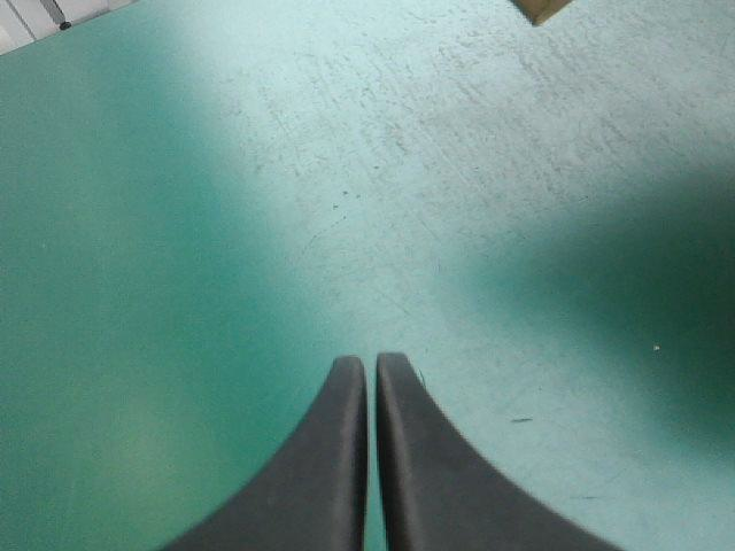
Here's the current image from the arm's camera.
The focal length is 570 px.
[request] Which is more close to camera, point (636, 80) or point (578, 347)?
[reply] point (578, 347)
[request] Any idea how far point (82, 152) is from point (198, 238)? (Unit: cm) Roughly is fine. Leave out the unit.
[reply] 18
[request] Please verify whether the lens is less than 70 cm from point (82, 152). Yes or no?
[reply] Yes
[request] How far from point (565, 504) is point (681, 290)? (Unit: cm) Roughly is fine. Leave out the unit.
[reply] 13
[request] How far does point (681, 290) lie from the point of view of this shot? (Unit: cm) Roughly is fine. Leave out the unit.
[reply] 29
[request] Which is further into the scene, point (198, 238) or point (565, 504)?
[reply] point (198, 238)
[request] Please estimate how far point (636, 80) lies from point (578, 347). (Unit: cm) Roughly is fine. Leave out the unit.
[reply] 22
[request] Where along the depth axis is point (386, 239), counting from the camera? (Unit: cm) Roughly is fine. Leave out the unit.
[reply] 36
